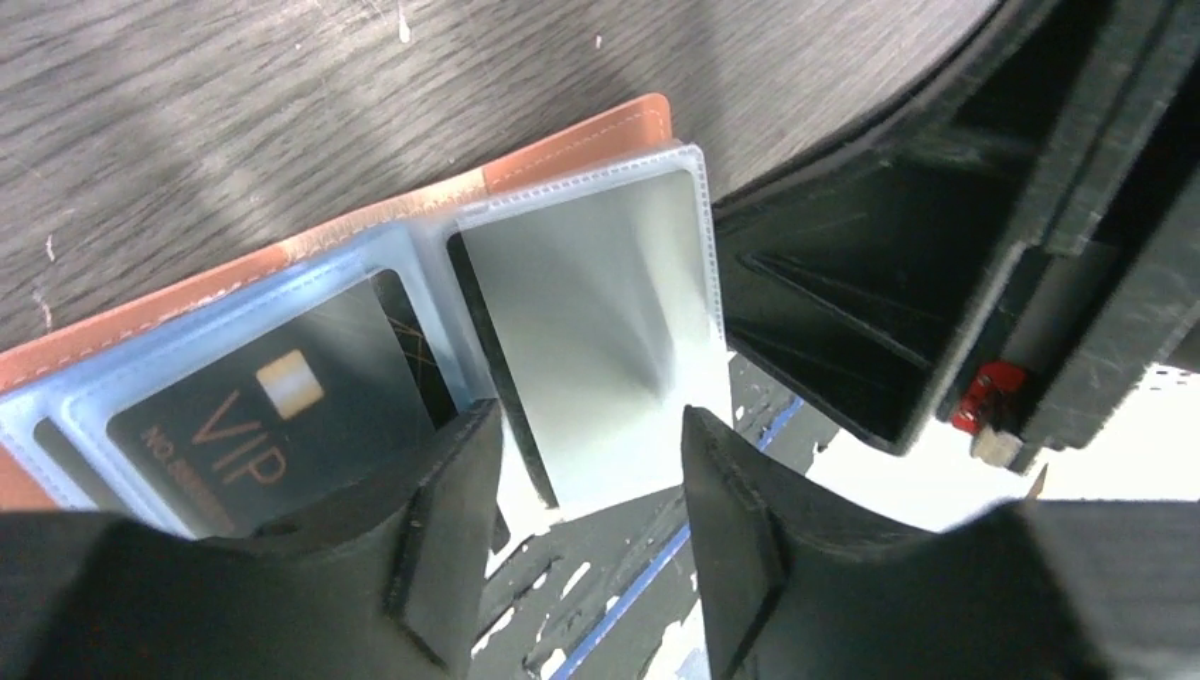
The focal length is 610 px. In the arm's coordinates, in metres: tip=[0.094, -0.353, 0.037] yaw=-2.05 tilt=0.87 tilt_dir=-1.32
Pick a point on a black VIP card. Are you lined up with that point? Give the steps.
Black VIP card: at (297, 411)
Where the gripper would land if it went straight down: (575, 411)
Error right in the picture ≈ -0.062 m
Error up in the picture ≈ 0.016 m
Picture right, in the arm's axes = (cos(yaw), sin(yaw)) = (cos(-2.05), sin(-2.05)) = (-0.461, -0.887)
Picture up, in the arm's axes = (-sin(yaw), cos(yaw)) = (0.887, -0.461)
Move = error right × picture right + error up × picture up = -0.062 × (-0.461, -0.887) + 0.016 × (0.887, -0.461) = (0.043, 0.048) m
Target = tip + move = (0.094, -0.353) + (0.043, 0.048) = (0.137, -0.305) m
Length of the move = √(0.043² + 0.048²) = 0.064 m
Lined up (within 0.02 m)? 0.064 ≥ 0.02, so no
